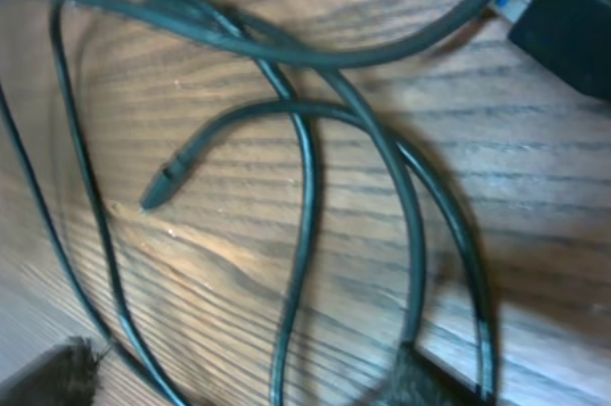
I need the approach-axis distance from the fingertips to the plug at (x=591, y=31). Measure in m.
0.017 m

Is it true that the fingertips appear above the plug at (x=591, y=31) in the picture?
no

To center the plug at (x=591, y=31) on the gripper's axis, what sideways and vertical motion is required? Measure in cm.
right: 6.6 cm / up: 6.7 cm

